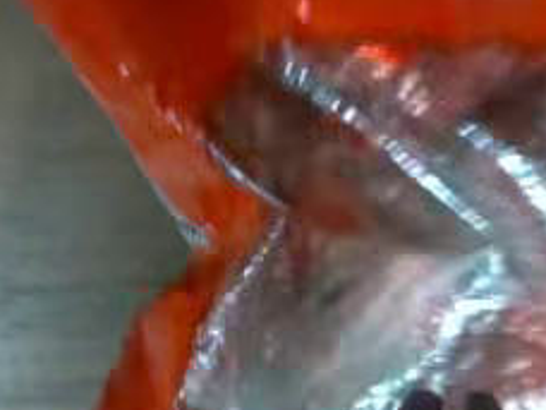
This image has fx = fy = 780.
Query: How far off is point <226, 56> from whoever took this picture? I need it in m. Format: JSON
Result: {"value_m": 0.136}
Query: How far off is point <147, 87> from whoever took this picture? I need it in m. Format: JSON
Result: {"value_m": 0.143}
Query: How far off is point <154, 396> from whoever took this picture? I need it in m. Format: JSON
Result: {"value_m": 0.162}
